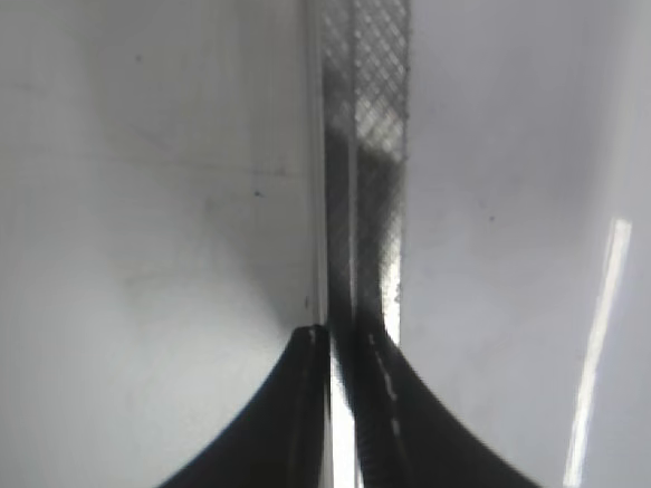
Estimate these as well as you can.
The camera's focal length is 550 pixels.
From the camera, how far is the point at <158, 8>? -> The camera is 10.2 centimetres from the point at <158, 8>.
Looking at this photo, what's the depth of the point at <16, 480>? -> That's 13.6 centimetres.
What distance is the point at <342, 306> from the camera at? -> That's 12.3 centimetres.
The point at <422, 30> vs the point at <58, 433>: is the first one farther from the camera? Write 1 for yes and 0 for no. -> 0
